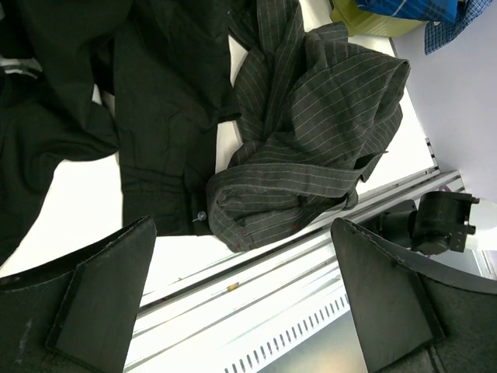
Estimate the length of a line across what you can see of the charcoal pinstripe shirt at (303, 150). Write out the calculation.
Physical span ≈ 33.1 cm
Opposite edges: (292, 234), (322, 25)
Span in the image = √((322 - 292)² + (234 - 25)²) = 211 px
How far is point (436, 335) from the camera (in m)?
0.070
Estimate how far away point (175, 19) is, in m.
0.273
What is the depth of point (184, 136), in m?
0.373
